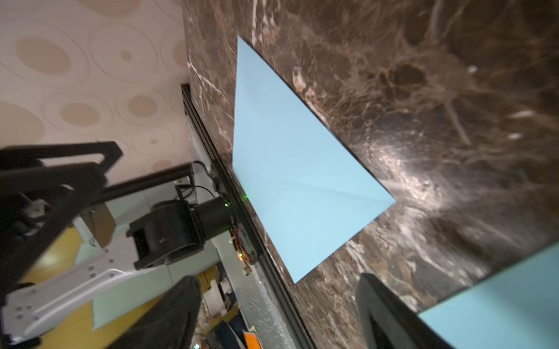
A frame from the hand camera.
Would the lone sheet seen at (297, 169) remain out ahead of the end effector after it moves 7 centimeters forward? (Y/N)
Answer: Y
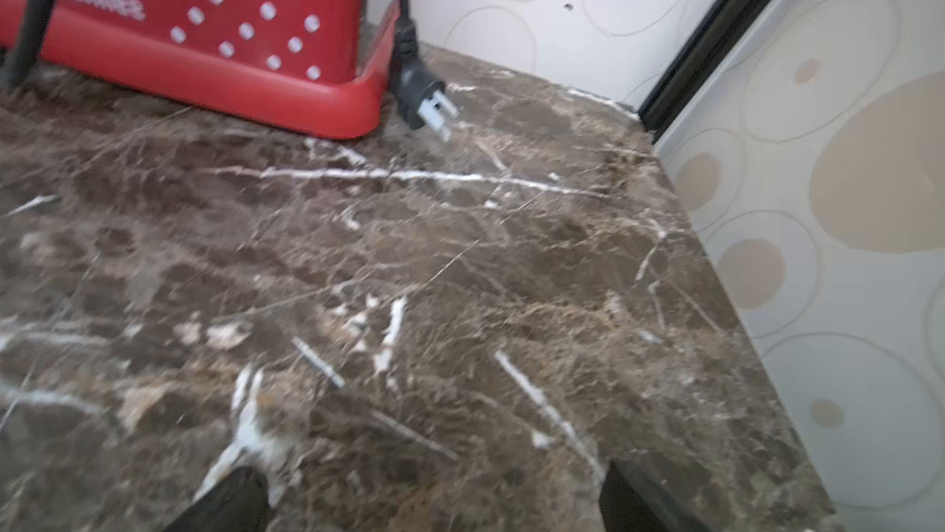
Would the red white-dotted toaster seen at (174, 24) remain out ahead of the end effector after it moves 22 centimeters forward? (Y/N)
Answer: N
